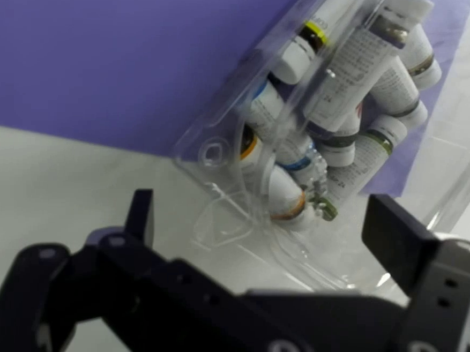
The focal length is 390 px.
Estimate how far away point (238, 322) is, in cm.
7.6
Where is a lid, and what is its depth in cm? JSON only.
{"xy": [415, 118], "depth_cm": 25.6}
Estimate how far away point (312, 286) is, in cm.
29.9
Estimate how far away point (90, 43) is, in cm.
19.4
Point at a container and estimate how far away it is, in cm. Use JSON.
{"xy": [246, 249], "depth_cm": 26.4}
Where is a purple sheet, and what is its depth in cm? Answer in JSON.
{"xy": [86, 53], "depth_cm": 19.5}
